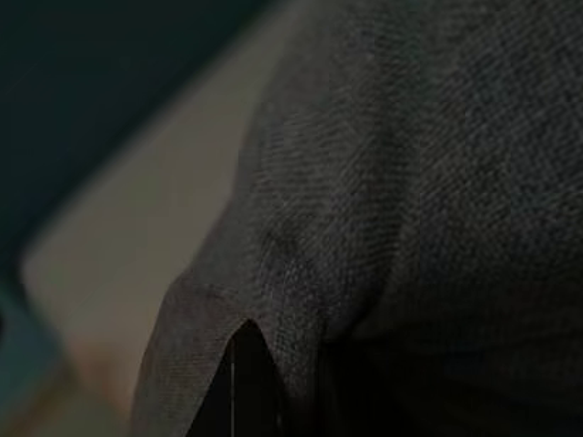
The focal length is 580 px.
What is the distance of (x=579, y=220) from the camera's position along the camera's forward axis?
6.7 centimetres

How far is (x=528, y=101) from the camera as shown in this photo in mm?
68

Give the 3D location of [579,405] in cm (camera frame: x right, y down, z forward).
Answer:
(4.2, 2.8, 8.7)

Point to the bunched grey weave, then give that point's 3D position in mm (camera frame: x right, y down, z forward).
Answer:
[464, 176], at (21, -5, 74)

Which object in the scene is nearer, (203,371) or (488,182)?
(488,182)

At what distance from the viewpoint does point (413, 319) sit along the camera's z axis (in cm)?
9.0

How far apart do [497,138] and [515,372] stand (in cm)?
3.8

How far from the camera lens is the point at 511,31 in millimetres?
70

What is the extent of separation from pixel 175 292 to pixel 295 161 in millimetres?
50

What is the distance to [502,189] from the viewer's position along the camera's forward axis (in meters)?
0.071

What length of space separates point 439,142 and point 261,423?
0.043 metres

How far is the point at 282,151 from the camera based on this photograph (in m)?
0.098

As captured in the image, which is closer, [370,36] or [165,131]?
[370,36]

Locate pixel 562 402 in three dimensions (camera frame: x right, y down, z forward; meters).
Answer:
(0.040, 0.028, 0.089)

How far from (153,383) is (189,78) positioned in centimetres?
81.6

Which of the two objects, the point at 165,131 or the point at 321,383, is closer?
the point at 321,383

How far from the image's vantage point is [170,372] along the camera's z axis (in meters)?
0.118

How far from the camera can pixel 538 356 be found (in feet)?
0.277
